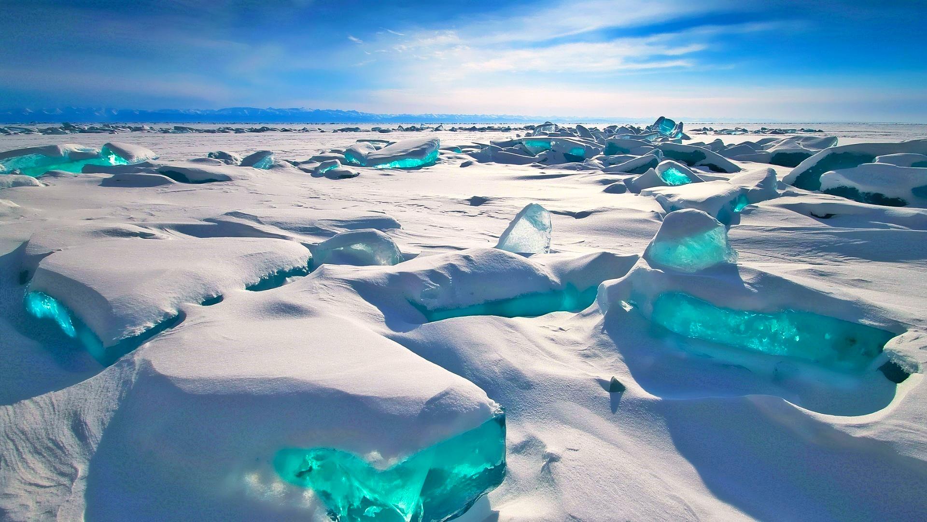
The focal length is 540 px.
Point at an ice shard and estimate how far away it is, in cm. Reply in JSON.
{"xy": [773, 331], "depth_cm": 220.0}
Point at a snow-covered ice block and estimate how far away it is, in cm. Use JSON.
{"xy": [756, 321], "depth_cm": 221.2}
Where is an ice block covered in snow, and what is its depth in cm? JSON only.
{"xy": [147, 282], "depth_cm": 218.8}
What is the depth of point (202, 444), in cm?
149.4
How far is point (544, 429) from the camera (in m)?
1.77
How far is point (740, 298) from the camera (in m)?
2.23
